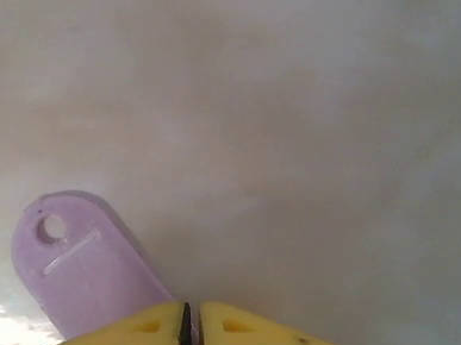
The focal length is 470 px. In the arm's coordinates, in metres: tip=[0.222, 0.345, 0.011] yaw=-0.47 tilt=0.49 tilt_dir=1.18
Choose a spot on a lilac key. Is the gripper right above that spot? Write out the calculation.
Lilac key: at (86, 270)
Spot straight below the gripper: (194, 320)
Offset right in the image ≈ -0.023 m
Offset up in the image ≈ 0.010 m
Image right, in the arm's axes = (cos(yaw), sin(yaw)) = (cos(-0.47), sin(-0.47)) = (0.892, -0.453)
Image up, in the arm's axes = (-sin(yaw), cos(yaw)) = (0.453, 0.892)
Move = offset right × image right + offset up × image up = -0.023 × (0.892, -0.453) + 0.010 × (0.453, 0.892) = (-0.016, 0.019) m
New position = tip + move = (0.222, 0.345) + (-0.016, 0.019) = (0.206, 0.364) m
Length of the move = √((-0.016)² + 0.019²) = 0.025 m
Lined up (within 0.02 m)? 0.025 ≥ 0.02, so no
